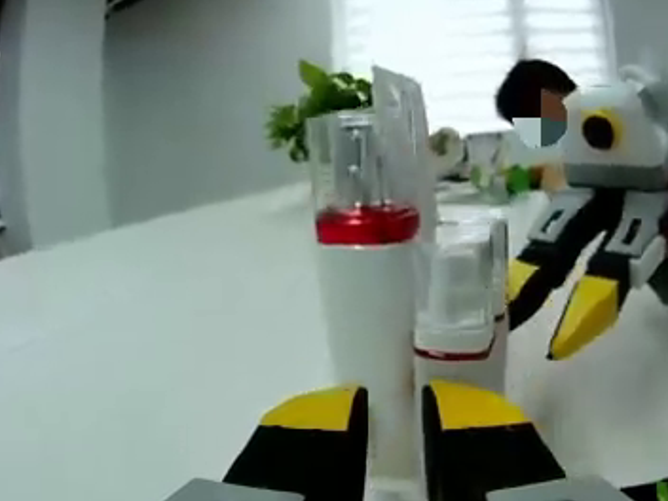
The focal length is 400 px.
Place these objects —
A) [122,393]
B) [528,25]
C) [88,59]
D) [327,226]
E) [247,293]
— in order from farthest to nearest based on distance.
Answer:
[88,59]
[528,25]
[247,293]
[122,393]
[327,226]

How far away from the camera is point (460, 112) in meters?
2.192

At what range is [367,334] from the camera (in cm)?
15.5

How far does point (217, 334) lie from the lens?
1.180 ft

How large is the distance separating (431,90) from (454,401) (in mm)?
2412

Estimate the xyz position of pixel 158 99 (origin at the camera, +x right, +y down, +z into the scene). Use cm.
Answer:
(-153.8, -122.4, 303.6)

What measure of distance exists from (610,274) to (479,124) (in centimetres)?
224.2

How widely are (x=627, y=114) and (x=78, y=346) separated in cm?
48.5

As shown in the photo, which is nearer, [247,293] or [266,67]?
[247,293]

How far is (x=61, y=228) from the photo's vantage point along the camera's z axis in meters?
2.247

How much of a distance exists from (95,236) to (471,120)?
2.039 meters

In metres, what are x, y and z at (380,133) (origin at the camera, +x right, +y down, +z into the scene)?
(0.017, -0.044, 0.146)

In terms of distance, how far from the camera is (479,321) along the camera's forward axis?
0.430 feet

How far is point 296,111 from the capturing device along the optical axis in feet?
3.171

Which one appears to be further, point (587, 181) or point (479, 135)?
point (479, 135)

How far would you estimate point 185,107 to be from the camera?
9.589 feet

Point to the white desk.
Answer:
(27, 388)

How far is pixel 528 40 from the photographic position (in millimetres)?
1921
